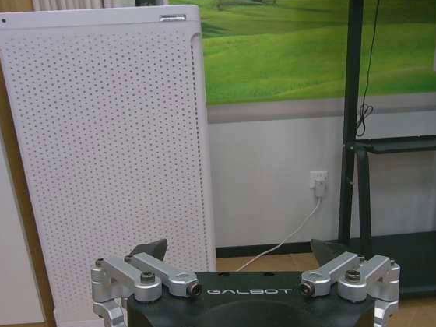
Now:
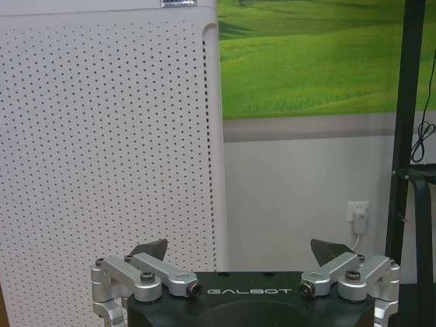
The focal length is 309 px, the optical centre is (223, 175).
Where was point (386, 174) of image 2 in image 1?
[339, 147]
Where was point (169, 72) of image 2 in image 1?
[166, 69]
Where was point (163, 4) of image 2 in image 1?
[160, 19]
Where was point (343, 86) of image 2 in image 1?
[304, 76]
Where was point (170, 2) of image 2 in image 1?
[166, 18]
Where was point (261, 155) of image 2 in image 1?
[238, 134]
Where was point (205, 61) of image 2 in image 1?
[193, 62]
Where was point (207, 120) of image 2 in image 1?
[195, 104]
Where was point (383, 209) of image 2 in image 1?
[338, 176]
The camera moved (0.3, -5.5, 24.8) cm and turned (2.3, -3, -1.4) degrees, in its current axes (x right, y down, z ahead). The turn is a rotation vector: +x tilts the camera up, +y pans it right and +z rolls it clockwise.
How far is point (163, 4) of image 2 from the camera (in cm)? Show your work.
In image 1: (160, 19)
Lens distortion: small
Corrected for the turn = (160, 19) rotated by (-2.3, 3, 1.4) degrees = (181, 34)
Parallax in y = 34 - 4 = 30 px
Pixels from centre = 34 - 175 = -141 px
Depth = (focal length × move down - pixels from centre × move ahead) / parallax = (309 × (-5.5) - (-141) × 24.8) / 30 = (-1699.5 - (-3496.8)) / 30 = 1797.3 / 30 = 59.9 cm
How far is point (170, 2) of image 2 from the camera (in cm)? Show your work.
In image 1: (166, 18)
Lens distortion: small
Corrected for the turn = (166, 18) rotated by (-2.3, 3, 1.4) degrees = (187, 33)
Parallax in y = 33 - 2 = 31 px
Pixels from centre = 33 - 175 = -142 px
Depth = (focal length × move down - pixels from centre × move ahead) / parallax = (309 × (-5.5) - (-142) × 24.8) / 31 = (-1699.5 - (-3521.6)) / 31 = 1822.1 / 31 = 58.8 cm
